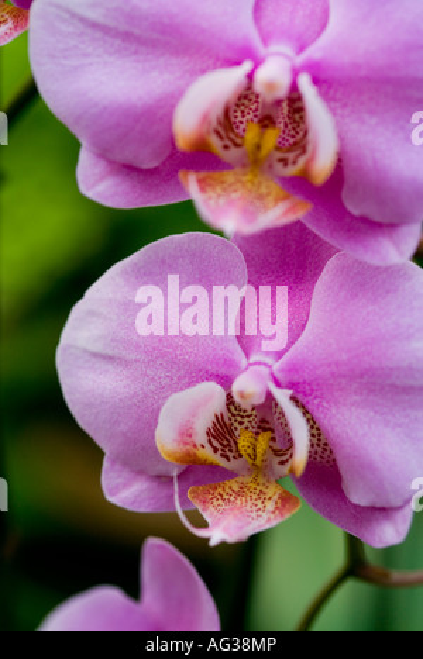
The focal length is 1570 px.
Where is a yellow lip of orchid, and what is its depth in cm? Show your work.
Location: (255, 144)
Endpoints: (241, 233), (268, 58)
Size in pixels = √((268 - 241)² + (233 - 58)²) = 177 px
Actual size ≈ 3.8 cm
Distance from the camera = focal length · actual size / size in pixels = 1570 · 3.8 / 177 = 33.7 cm
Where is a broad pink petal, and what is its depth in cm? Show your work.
Location: (137, 361)
Endpoints: (97, 442), (202, 234)
Size in pixels = √((202 - 97)² + (442 - 234)²) = 233 px
Actual size ≈ 5.4 cm
Distance from the camera = focal length · actual size / size in pixels = 1570 · 5.4 / 233 = 36.4 cm
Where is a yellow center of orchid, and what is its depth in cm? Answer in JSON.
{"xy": [260, 142], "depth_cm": 34.3}
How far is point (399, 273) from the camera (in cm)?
35.5
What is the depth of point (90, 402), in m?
0.367
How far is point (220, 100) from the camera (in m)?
0.336
